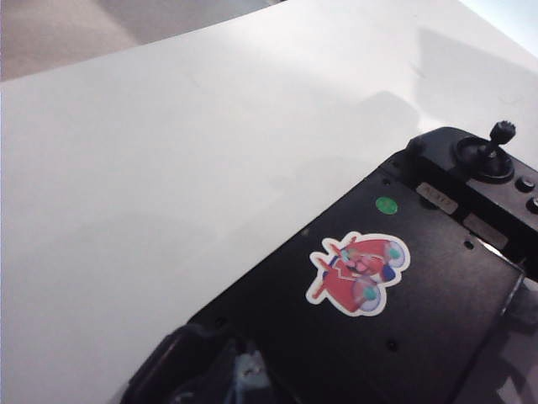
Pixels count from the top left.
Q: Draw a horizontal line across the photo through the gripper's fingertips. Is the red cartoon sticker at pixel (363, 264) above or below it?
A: Above.
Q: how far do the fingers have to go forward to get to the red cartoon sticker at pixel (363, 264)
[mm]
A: Roughly 56 mm.
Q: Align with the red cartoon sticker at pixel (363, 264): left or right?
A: Right.
